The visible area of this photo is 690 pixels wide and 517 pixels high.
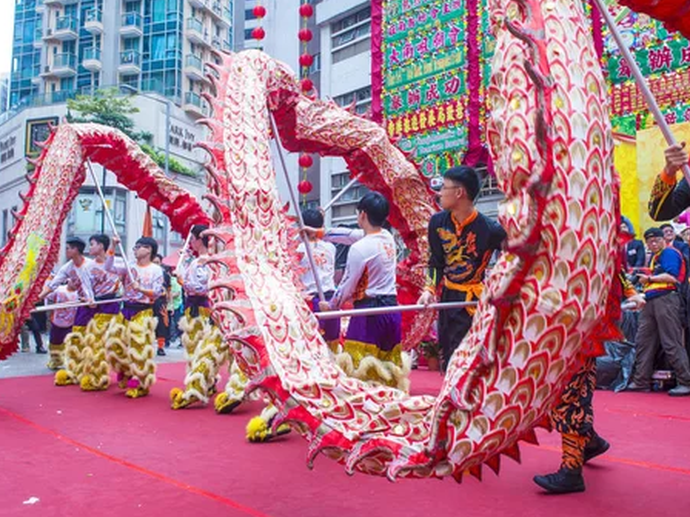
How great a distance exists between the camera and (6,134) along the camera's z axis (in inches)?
1210

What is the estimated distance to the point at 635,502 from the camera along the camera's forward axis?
2.71 metres

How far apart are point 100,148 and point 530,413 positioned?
4674 mm

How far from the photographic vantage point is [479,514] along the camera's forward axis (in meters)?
2.54

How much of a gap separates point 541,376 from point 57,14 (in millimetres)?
37992

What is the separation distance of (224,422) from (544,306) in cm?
355

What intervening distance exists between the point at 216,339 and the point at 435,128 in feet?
26.7

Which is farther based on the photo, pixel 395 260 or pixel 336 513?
pixel 395 260

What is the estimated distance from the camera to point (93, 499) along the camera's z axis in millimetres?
2845

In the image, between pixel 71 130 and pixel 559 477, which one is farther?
pixel 71 130

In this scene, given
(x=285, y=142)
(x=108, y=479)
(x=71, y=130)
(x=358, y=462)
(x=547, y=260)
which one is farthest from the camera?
(x=71, y=130)

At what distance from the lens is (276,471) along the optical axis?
129 inches

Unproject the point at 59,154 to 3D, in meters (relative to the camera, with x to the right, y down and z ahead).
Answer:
(-2.20, -0.80, 5.23)

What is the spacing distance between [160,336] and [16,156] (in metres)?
21.9

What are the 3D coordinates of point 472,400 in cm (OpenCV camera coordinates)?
(30, 34, 160)

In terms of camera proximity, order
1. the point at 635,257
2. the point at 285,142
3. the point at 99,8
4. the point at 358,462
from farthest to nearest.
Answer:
the point at 99,8 > the point at 635,257 > the point at 285,142 > the point at 358,462

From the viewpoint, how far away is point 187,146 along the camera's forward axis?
31220 mm

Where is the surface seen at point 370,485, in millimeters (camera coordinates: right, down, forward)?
(111, 991, 2963)

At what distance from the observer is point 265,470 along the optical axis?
10.8 feet

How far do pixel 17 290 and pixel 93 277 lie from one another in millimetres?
1735

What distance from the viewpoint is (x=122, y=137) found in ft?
18.1

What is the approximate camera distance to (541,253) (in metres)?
1.48

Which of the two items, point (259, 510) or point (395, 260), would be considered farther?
point (395, 260)
